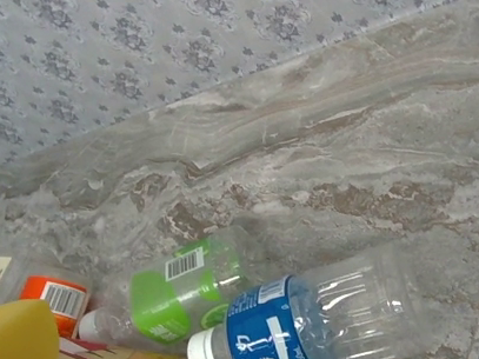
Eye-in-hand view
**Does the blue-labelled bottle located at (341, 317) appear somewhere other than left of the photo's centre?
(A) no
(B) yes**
(B)

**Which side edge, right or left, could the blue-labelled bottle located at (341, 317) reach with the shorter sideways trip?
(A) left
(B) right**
(B)

